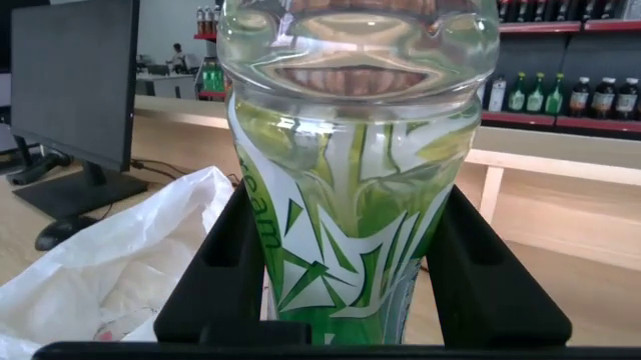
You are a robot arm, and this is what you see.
Euclidean the spot at <155, 202>–the spot at <511, 159> (metres) ... 0.48
3D distance between the spot at <294, 195> and the spot at <410, 117> (metres) ... 0.03
camera range to the spot at <294, 195> (metres) ... 0.07
depth of the spot at <630, 124> (metres) ... 1.40
the spot at <410, 117> or the spot at <92, 54> in front ... spot at <410, 117>
the spot at <155, 202> range from camera (metres) ... 0.47
